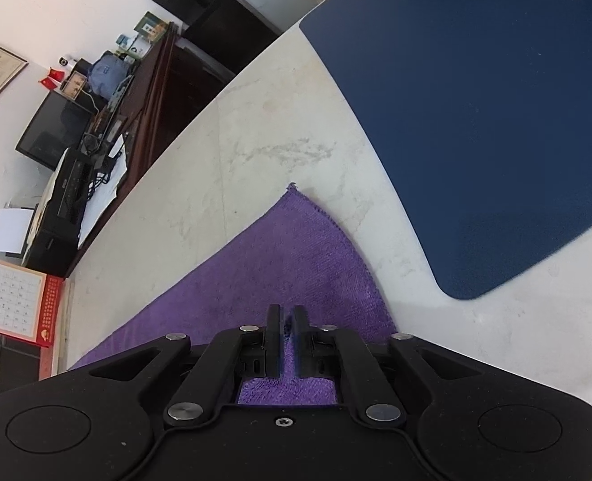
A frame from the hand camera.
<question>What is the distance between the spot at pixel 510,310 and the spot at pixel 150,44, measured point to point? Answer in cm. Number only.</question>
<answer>180.0</answer>
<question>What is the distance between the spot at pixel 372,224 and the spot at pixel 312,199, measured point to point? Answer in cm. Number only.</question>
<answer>5.8</answer>
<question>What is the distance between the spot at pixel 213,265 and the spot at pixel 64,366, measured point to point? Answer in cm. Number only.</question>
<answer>55.3</answer>
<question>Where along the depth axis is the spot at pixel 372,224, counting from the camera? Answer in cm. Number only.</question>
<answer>20.6</answer>
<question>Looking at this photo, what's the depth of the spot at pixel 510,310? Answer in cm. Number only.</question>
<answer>13.5</answer>
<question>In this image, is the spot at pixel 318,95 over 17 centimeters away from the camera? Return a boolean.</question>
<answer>True</answer>
